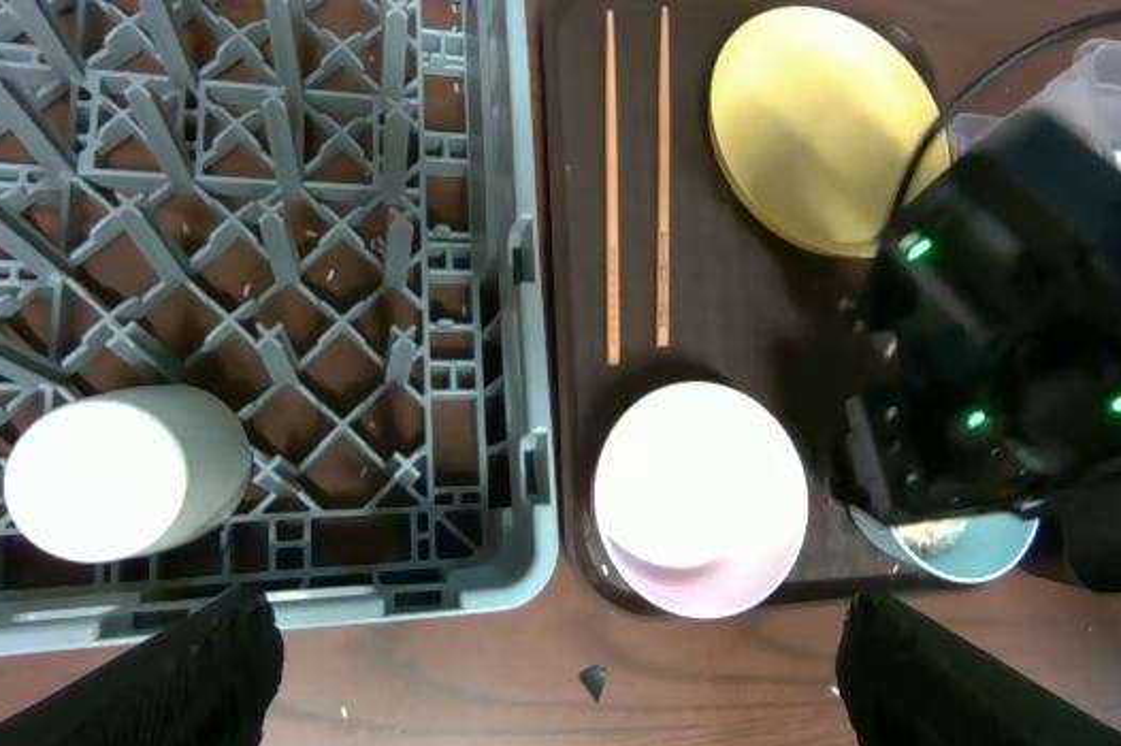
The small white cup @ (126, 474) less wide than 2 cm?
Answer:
No.
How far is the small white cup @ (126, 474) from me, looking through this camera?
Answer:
23.7 cm.
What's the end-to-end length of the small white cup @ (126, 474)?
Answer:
9.8 cm.
